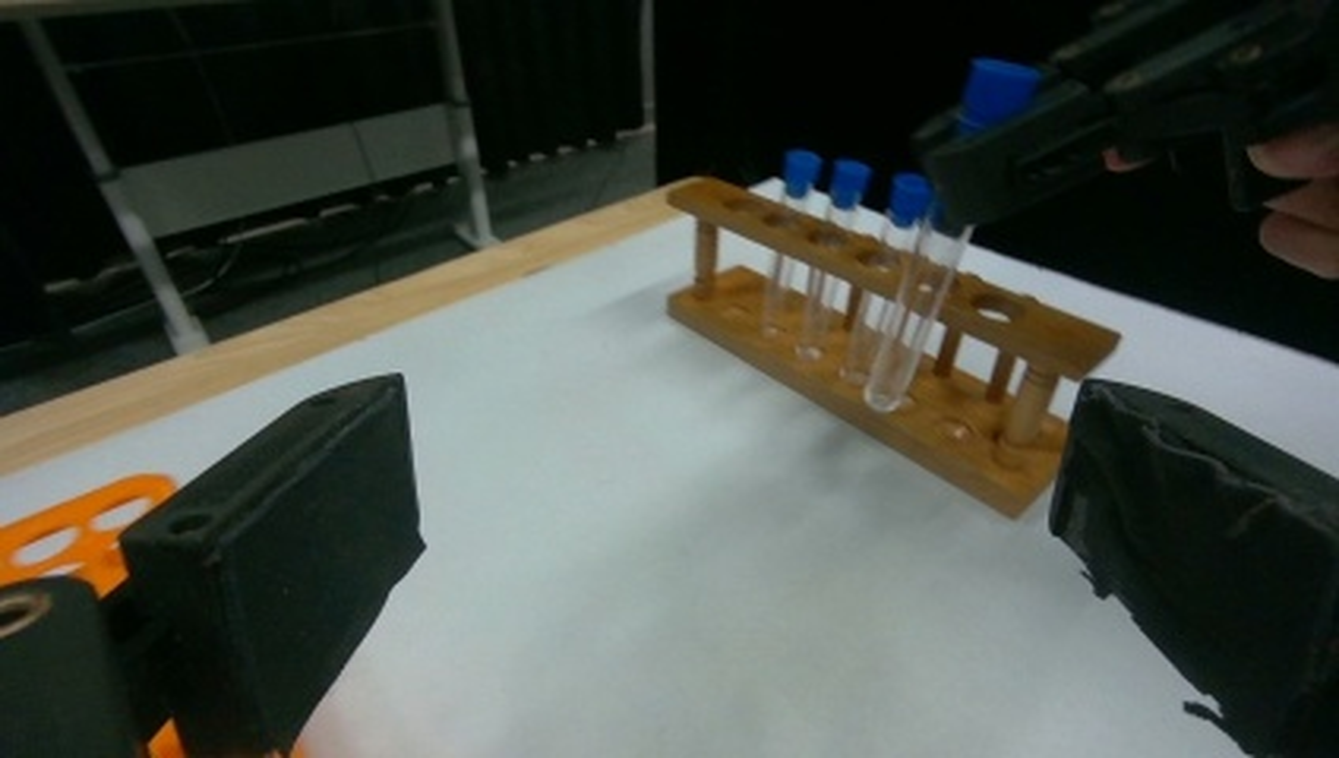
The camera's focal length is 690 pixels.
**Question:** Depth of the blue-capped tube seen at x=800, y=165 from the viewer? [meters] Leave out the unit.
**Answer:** 0.336

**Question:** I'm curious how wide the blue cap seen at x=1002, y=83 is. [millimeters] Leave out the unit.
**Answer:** 15

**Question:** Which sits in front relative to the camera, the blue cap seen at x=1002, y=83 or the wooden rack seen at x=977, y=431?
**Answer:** blue cap

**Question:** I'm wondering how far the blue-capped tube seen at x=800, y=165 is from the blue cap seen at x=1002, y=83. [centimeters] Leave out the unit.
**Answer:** 16.2

